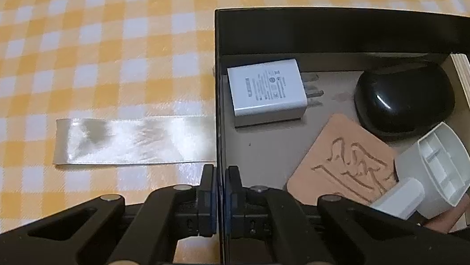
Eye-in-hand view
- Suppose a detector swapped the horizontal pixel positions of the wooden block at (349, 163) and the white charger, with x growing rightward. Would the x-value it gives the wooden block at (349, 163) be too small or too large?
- too small
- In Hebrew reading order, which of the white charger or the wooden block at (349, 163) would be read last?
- the white charger
